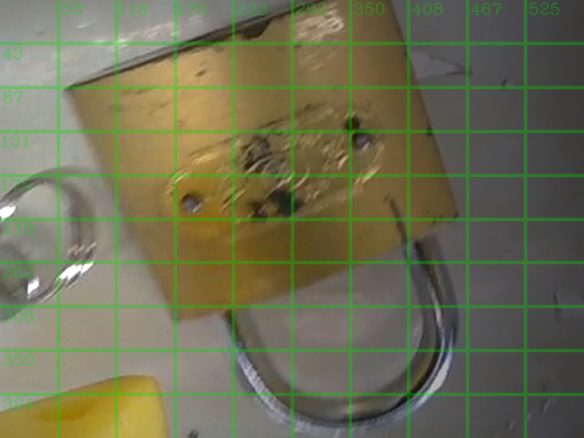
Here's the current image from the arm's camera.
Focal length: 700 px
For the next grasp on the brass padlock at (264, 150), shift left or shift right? left
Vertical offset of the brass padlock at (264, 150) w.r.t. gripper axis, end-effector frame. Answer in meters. 0.030 up
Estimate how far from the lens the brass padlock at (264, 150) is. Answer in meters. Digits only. 0.099
